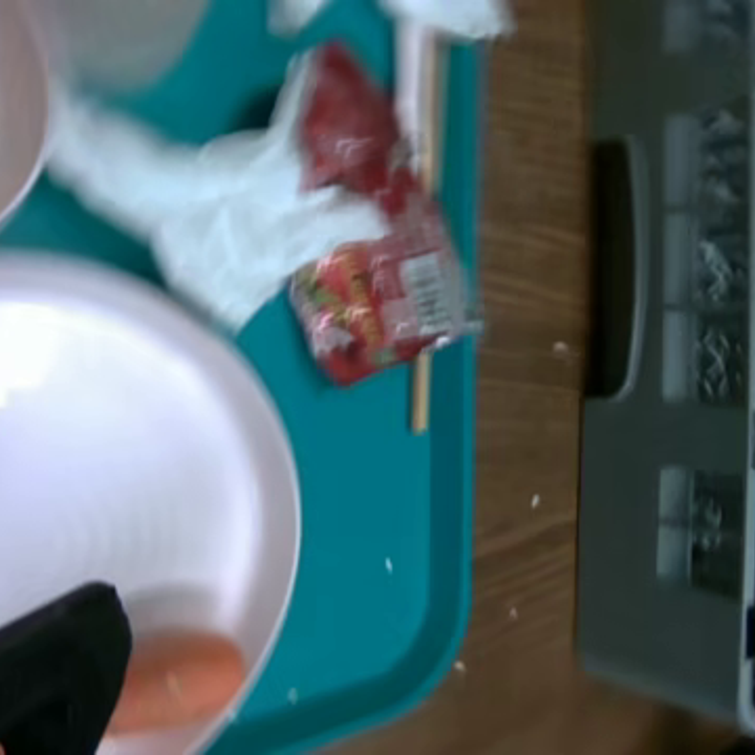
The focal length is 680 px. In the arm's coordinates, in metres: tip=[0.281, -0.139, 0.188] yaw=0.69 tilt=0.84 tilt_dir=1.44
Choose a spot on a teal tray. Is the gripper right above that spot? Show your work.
Teal tray: pixel (374, 630)
Spot straight below the gripper: (114, 500)
Gap right in the image ≈ 0.114 m
Gap up in the image ≈ -0.066 m
Image right, in the arm's axes = (cos(yaw), sin(yaw)) = (cos(0.69), sin(0.69)) = (0.771, 0.637)
Image up, in the arm's axes = (-sin(yaw), cos(yaw)) = (-0.637, 0.771)
Move = gap right × image right + gap up × image up = 0.114 × (0.771, 0.637) + (-0.066) × (-0.637, 0.771) = (0.130, 0.022) m
New position = tip + move = (0.281, -0.139) + (0.130, 0.022) = (0.411, -0.117) m
Distance to move = √(0.130² + 0.022²) = 0.132 m
Lined up (within 0.02 m)? 0.132 ≥ 0.02, so no
